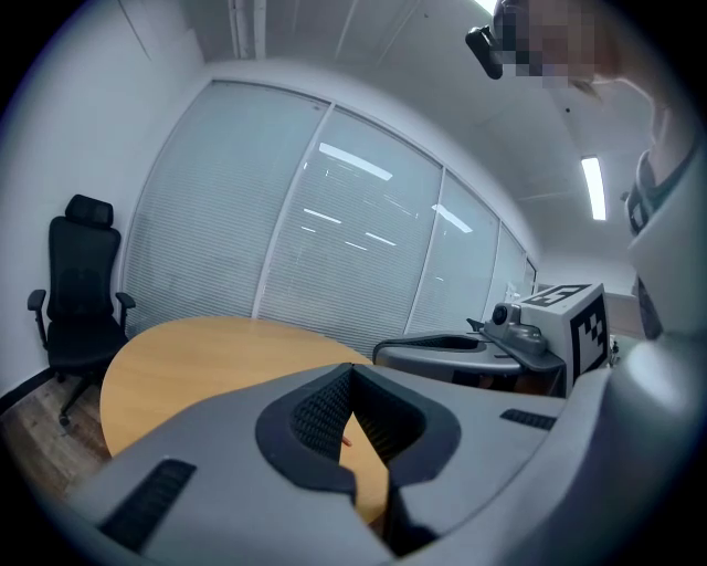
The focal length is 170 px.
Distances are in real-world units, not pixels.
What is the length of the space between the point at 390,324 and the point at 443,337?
1156mm

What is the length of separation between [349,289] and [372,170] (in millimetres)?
880

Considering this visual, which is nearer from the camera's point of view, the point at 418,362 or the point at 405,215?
the point at 418,362

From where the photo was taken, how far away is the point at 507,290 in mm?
1820

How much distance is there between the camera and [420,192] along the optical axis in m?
1.22

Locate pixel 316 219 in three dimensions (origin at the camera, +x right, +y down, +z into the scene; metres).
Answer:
(-0.234, -0.404, 1.007)

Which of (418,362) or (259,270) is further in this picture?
(259,270)

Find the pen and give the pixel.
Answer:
(345,440)

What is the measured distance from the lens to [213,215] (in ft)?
2.59

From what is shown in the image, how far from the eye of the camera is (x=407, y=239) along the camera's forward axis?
47.94 inches

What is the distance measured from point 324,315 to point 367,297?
1.056ft

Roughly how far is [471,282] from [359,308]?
4.043 feet

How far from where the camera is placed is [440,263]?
134.0cm

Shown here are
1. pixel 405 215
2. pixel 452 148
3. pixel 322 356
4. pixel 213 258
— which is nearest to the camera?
pixel 322 356

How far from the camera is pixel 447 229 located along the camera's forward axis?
1340mm

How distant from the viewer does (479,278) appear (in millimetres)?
1555

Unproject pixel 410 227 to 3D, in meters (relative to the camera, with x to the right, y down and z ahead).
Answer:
(0.440, -0.433, 1.217)

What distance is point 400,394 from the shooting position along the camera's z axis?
6.6cm
